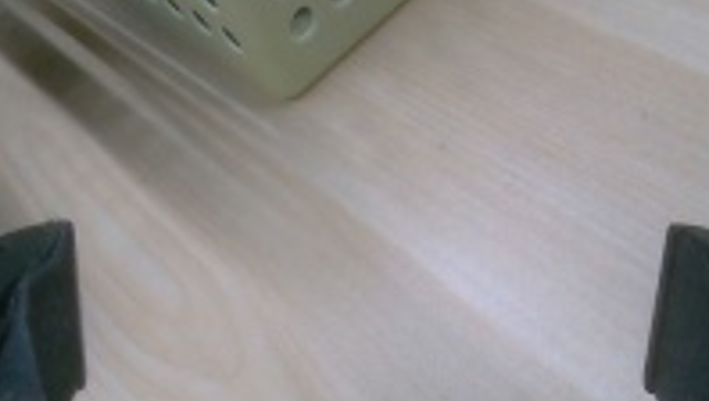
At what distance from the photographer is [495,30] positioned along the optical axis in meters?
0.22

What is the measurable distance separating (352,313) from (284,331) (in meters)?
0.02

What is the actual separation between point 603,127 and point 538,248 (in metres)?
0.04

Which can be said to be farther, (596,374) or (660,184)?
(660,184)

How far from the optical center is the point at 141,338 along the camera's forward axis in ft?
0.62

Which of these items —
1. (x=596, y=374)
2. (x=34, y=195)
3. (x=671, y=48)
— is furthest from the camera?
(x=34, y=195)

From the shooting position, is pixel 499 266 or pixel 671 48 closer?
pixel 499 266

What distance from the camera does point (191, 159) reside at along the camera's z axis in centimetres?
21.9

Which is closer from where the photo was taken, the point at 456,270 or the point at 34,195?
the point at 456,270

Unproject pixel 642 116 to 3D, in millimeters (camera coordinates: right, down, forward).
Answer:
(67, -20, 189)

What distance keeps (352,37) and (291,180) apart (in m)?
0.05

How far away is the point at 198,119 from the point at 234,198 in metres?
0.03

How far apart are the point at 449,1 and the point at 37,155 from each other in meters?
0.14

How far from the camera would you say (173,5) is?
229 mm

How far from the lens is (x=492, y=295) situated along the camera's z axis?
0.566ft

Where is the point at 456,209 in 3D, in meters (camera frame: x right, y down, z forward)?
(0.024, 0.002, 0.187)

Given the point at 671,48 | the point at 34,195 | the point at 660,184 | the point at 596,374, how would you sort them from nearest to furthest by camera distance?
1. the point at 596,374
2. the point at 660,184
3. the point at 671,48
4. the point at 34,195

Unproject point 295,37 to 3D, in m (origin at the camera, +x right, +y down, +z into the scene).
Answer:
(-0.016, -0.043, 0.206)

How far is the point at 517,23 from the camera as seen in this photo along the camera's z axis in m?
0.22

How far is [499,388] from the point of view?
160mm

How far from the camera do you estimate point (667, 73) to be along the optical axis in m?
0.19

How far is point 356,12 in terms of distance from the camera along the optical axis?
216 mm

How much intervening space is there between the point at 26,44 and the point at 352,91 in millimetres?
133
